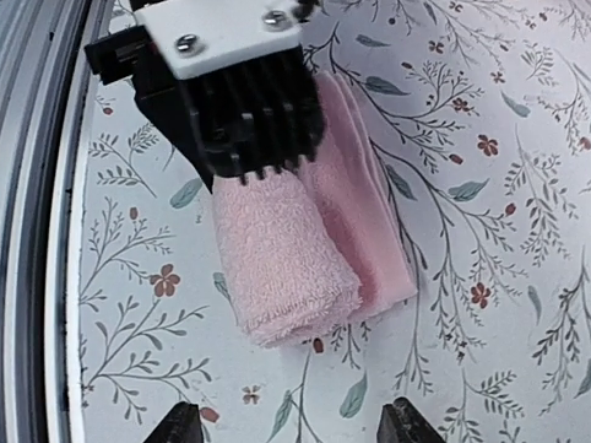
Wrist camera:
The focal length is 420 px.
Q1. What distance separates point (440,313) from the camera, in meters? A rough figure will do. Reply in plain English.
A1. The z-distance from the camera to point (440,313) is 0.23 meters.

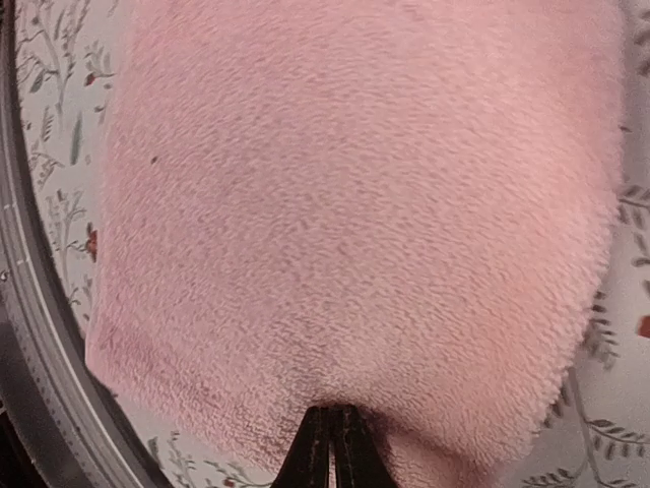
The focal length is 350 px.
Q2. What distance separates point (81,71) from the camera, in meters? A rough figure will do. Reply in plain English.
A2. The z-distance from the camera to point (81,71) is 0.14 meters.

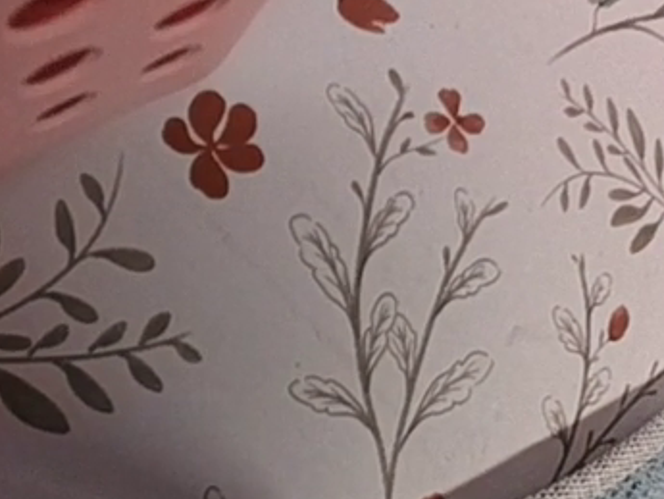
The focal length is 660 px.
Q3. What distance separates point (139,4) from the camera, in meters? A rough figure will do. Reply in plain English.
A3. The z-distance from the camera to point (139,4) is 0.05 meters.

